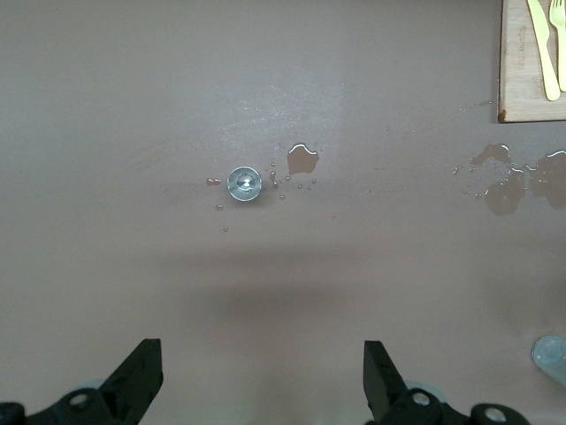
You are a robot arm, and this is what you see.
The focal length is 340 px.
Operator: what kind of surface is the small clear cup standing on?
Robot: tabletop
Operator: Along the viewing direction, how far away is the item @ (x=243, y=183)?
Robot: about 54.3 cm
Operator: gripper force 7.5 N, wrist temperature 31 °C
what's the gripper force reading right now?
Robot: the gripper force is 7.5 N.
Operator: How wide does the item @ (x=243, y=183) measure?
Robot: about 5.5 cm
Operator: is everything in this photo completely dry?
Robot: no, there are puddles
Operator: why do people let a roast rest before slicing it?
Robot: resting helps the meat hold on to its juices when it's cut.
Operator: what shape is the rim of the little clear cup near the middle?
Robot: round
